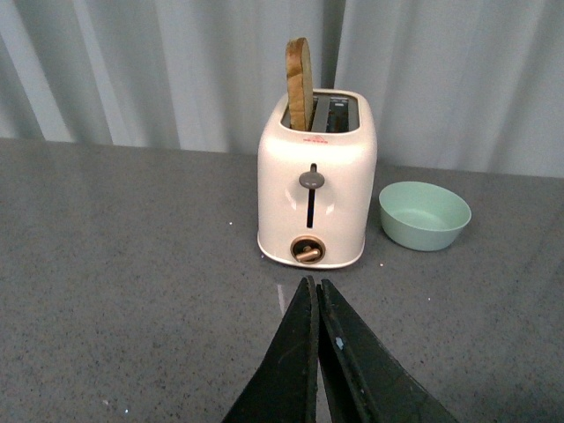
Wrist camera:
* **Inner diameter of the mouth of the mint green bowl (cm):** 12.4 centimetres
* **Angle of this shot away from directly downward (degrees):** 58 deg
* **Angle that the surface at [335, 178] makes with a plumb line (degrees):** 5 deg
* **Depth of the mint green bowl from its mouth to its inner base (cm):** 4.3 centimetres
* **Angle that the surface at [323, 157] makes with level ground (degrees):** 52 deg
